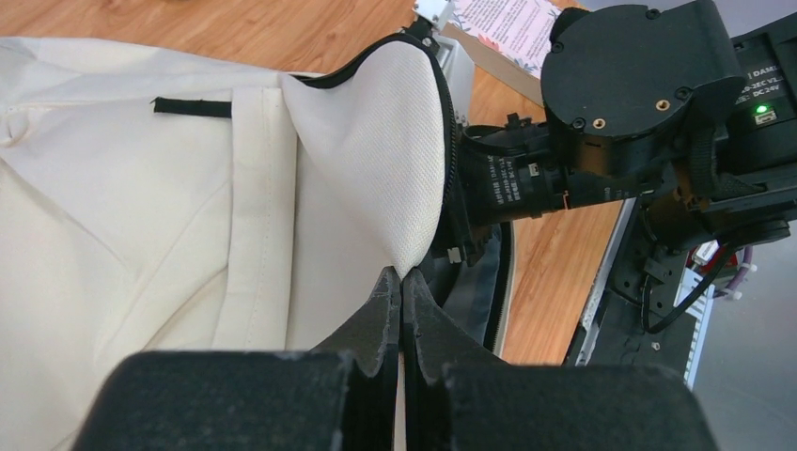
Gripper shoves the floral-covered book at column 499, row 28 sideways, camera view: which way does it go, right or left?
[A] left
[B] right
B
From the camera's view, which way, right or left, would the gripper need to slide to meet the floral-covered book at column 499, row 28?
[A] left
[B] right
B
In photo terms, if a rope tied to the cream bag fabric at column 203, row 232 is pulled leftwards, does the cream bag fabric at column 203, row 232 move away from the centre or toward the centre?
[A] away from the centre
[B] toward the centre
A
